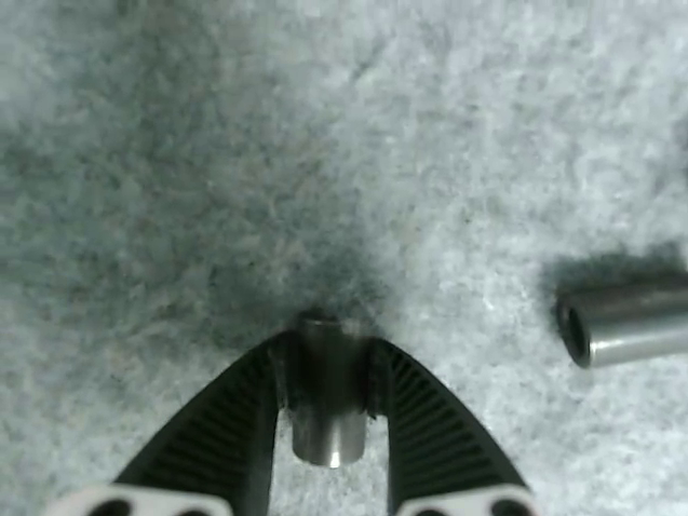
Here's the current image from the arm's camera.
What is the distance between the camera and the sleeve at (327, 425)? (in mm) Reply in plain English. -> Seen from the camera, the sleeve at (327, 425) lies at a depth of 109 mm.
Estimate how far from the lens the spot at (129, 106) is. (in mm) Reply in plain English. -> From the viewpoint of this photo, the spot at (129, 106) is 114 mm away.
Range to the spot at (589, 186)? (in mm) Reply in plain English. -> From the viewpoint of this photo, the spot at (589, 186) is 113 mm away.
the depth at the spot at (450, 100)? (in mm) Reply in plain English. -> The range from the camera to the spot at (450, 100) is 112 mm.
